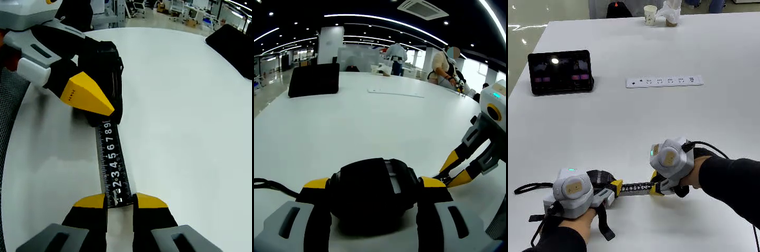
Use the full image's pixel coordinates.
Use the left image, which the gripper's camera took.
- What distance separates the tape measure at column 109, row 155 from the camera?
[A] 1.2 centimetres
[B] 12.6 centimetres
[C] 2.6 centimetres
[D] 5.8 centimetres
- [B]
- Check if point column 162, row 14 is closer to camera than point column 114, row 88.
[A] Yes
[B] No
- [B]
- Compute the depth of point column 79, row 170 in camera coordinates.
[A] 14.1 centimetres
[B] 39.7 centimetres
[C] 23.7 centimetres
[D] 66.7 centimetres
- [A]
